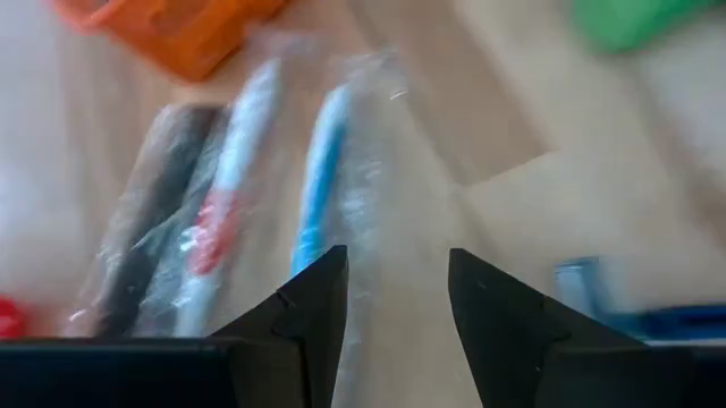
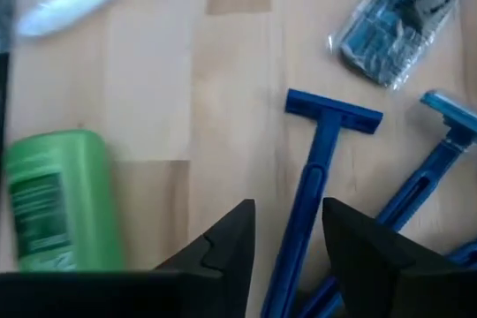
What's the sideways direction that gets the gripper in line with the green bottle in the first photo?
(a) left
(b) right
(b) right
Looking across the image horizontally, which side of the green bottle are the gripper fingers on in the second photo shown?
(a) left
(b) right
(b) right
